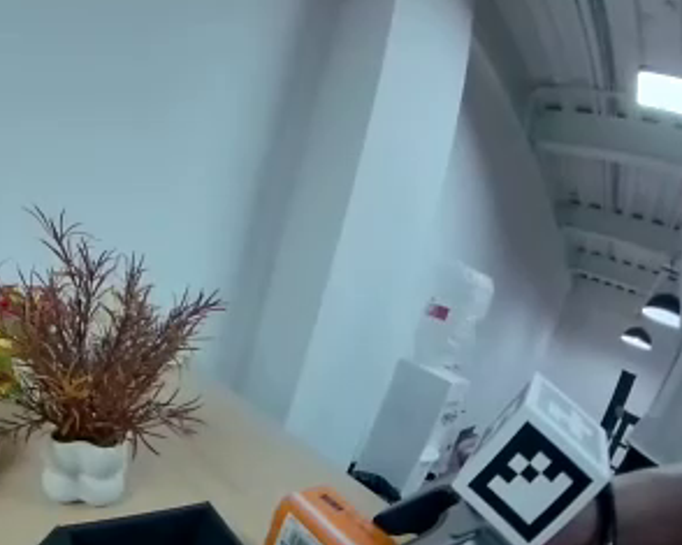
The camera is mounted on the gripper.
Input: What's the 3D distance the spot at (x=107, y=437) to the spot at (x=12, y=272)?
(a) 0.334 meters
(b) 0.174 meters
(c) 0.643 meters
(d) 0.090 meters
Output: c
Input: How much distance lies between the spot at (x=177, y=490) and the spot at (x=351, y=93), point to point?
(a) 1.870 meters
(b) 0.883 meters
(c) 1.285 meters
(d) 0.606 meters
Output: c
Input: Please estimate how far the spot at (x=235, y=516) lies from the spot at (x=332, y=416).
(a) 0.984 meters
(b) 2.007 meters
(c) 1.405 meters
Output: a
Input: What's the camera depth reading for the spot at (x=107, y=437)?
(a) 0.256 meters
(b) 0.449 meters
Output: a
